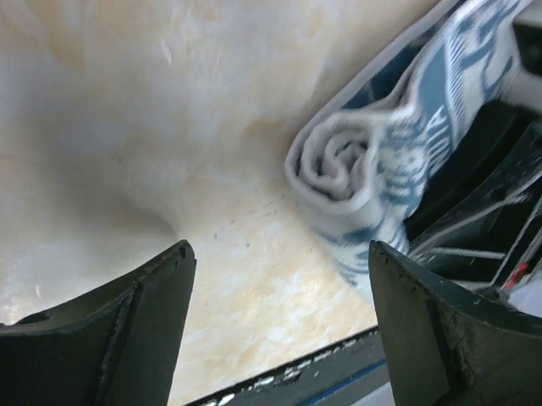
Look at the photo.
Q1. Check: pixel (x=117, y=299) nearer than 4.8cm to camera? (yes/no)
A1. no

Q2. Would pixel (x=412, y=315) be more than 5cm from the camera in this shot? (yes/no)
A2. yes

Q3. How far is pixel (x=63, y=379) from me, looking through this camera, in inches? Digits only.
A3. 2.4

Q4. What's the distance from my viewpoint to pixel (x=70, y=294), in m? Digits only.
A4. 0.140

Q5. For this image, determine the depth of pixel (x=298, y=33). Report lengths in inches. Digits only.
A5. 5.4

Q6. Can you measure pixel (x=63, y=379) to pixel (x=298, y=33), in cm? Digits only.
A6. 12.8

